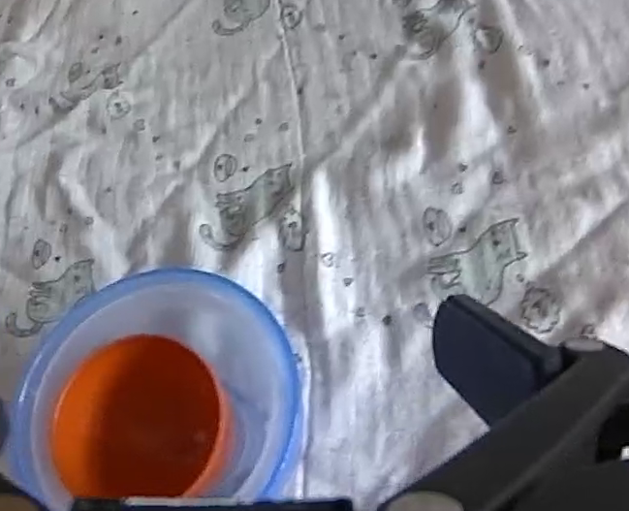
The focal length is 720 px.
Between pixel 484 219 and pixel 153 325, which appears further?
pixel 484 219

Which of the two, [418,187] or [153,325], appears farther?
[418,187]

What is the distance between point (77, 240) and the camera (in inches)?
12.85

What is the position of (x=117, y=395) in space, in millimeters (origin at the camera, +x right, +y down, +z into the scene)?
(-69, 52, 252)

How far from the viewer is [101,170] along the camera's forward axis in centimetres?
34.7

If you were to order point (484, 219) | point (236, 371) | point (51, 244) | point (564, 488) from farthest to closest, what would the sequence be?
1. point (51, 244)
2. point (484, 219)
3. point (236, 371)
4. point (564, 488)

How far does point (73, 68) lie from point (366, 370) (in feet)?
0.850

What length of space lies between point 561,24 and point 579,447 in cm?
27.5

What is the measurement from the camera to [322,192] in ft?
0.993

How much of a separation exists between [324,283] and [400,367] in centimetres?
4.6

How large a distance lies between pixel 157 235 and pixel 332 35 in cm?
13.3

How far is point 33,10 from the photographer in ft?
1.417

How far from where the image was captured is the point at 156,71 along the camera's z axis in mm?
375

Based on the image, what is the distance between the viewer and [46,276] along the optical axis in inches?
12.76

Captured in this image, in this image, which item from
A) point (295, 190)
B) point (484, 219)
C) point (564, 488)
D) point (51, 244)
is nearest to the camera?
point (564, 488)

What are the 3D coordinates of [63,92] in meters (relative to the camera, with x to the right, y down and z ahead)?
(-0.143, -0.091, 0.386)

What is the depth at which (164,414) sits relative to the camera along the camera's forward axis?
248 mm

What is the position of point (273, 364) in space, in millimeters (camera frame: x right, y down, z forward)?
(-12, 35, 230)

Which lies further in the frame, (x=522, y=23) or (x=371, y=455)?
(x=522, y=23)

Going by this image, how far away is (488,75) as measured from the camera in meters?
0.306

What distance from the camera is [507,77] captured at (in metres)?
0.301

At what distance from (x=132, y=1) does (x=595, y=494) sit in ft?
1.343

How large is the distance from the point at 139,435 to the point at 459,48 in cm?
21.6
